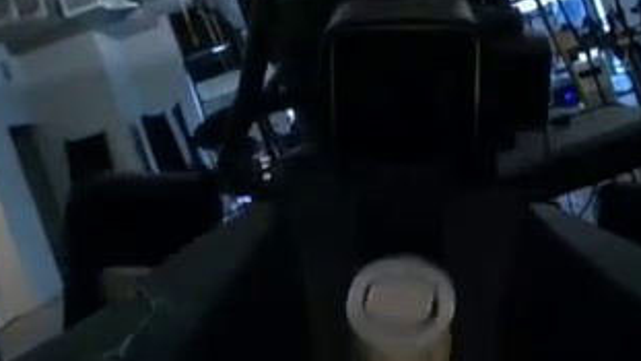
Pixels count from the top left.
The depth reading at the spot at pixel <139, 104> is 5.2 m.
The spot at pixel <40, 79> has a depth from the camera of 5.3 m.
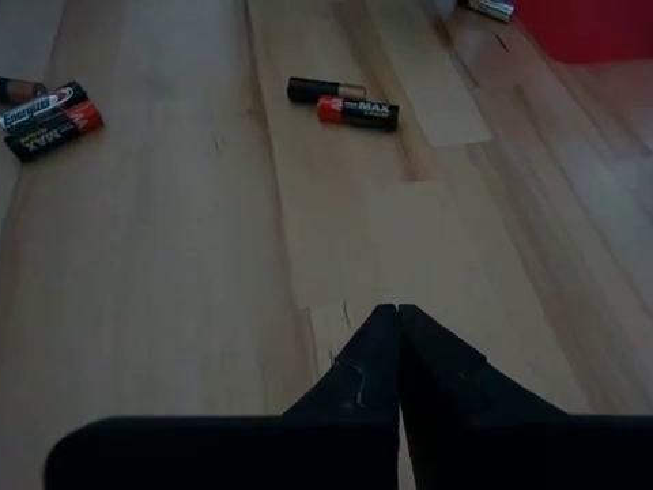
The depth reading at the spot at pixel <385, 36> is 0.3 m.
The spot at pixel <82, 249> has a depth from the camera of 0.2 m.
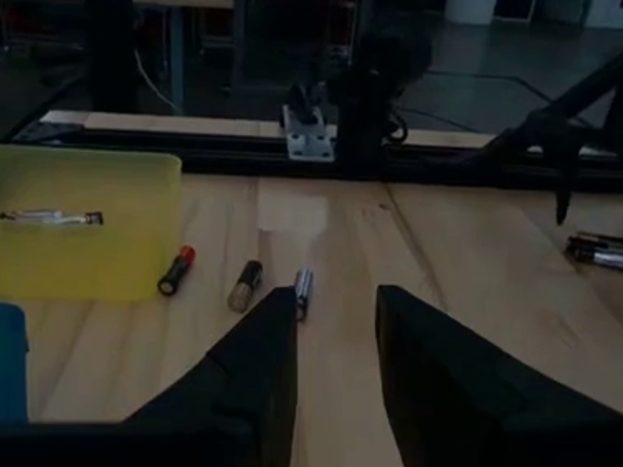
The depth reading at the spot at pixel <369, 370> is 0.3 m.
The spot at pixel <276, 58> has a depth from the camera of 3.1 m.
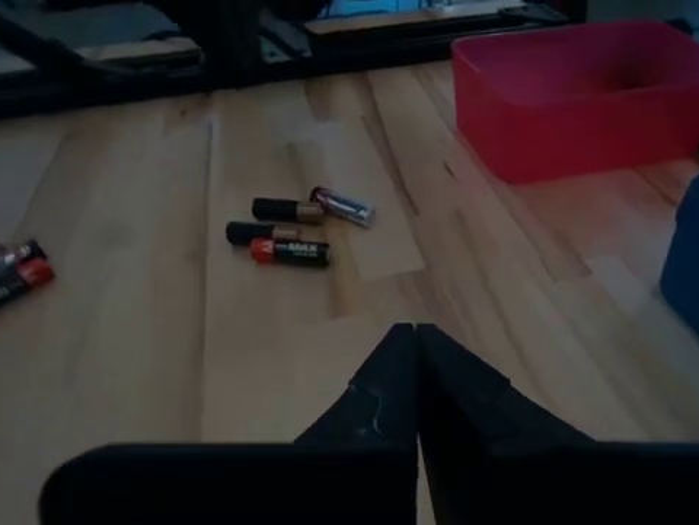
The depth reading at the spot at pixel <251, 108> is 0.5 m.
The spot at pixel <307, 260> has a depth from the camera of 0.3 m.
